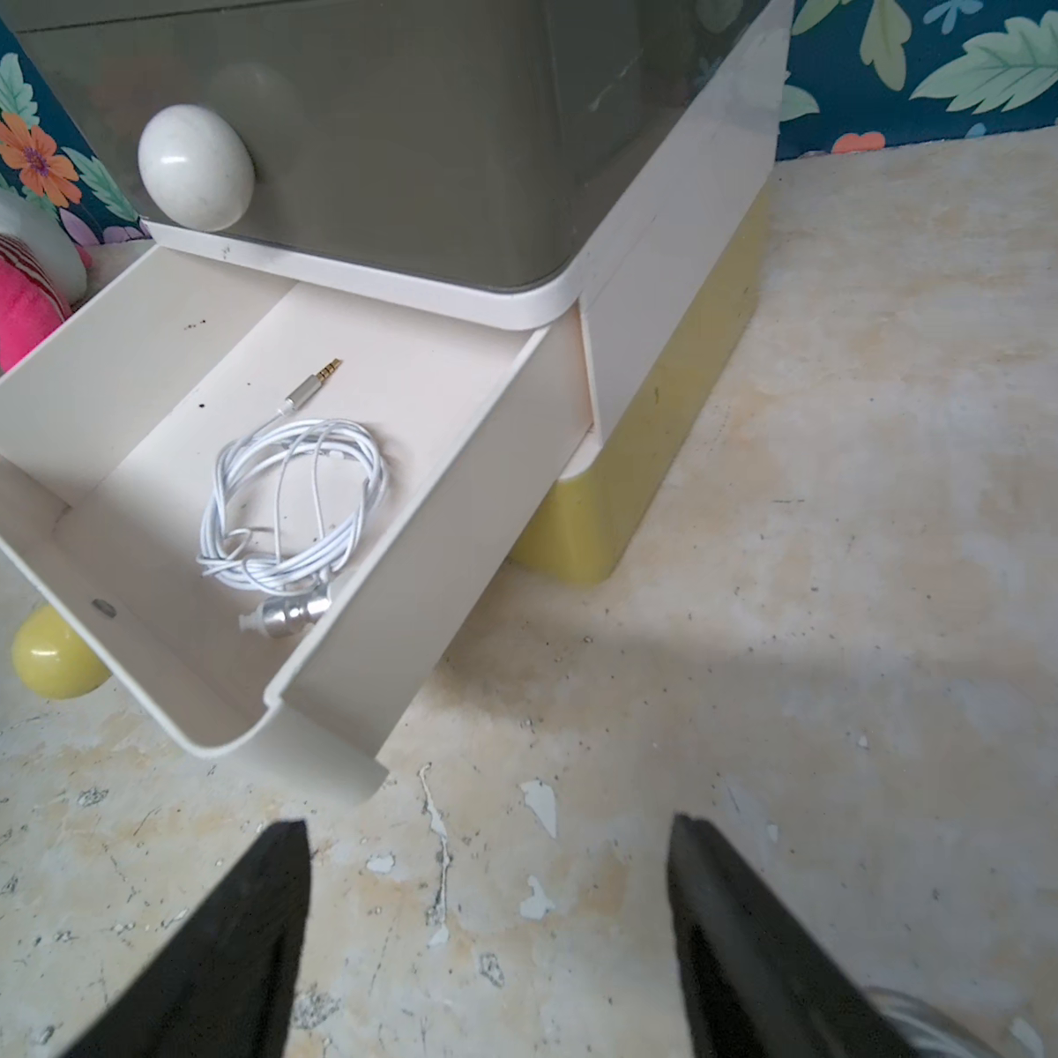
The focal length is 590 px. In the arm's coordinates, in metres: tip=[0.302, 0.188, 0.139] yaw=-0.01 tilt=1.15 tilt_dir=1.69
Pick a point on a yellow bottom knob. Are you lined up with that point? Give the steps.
Yellow bottom knob: pixel (53, 654)
Going straight down, the gripper lands at: (580, 940)
Offset right in the image ≈ -0.130 m
Offset up in the image ≈ 0.055 m
Image right, in the arm's axes = (cos(yaw), sin(yaw)) = (cos(-0.01), sin(-0.01)) = (1.000, -0.010)
Image up, in the arm's axes = (-sin(yaw), cos(yaw)) = (0.010, 1.000)
Move = offset right * image right + offset up * image up = -0.130 * (1.000, -0.010) + 0.055 * (0.010, 1.000) = (-0.129, 0.056) m
New position = tip + move = (0.302, 0.188) + (-0.129, 0.056) = (0.173, 0.244) m
Distance to move = sqrt((-0.129)^2 + 0.056^2) = 0.141 m
Lined up (within 0.02 m)? 0.141 >= 0.02, so no
